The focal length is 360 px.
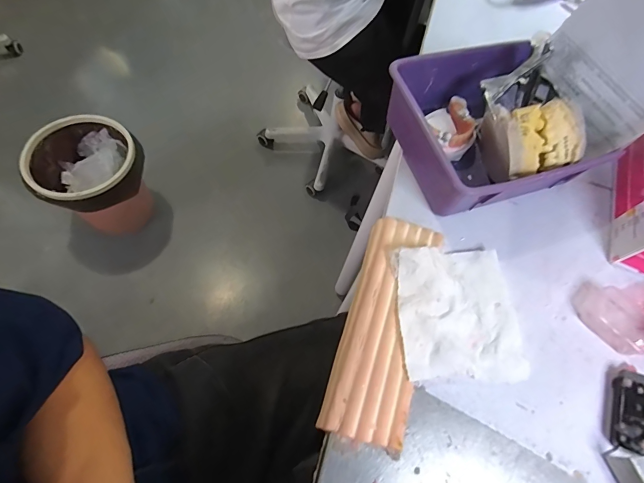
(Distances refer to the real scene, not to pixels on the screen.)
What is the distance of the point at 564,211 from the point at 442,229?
137 mm

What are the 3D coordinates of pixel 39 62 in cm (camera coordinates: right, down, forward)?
(-117.7, -74.4, 149.9)

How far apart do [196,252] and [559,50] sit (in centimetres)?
108.0

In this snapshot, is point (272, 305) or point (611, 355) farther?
point (272, 305)

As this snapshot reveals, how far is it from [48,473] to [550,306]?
1.362 ft

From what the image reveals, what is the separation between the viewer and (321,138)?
4.588 ft

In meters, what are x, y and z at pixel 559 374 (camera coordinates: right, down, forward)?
(0.199, 0.111, 0.301)

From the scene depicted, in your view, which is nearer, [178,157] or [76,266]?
[76,266]

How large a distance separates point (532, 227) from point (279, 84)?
137.7 cm

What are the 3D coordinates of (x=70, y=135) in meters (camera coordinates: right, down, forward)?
(-0.721, -0.304, 1.032)

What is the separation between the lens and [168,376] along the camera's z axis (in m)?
0.459

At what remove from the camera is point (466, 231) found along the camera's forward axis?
0.353 metres

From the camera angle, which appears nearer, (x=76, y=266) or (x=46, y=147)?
(x=46, y=147)

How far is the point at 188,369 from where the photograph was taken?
1.520 feet

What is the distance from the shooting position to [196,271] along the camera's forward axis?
1169mm

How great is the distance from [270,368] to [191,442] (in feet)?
0.380

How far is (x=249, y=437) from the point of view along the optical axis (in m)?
0.426

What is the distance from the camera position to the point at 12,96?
1.445m

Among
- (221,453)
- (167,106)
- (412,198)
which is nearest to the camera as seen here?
(412,198)

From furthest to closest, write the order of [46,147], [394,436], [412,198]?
1. [46,147]
2. [412,198]
3. [394,436]

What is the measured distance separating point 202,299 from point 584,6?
108.4 cm

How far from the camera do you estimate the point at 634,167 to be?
372mm

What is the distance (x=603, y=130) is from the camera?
35.1 centimetres
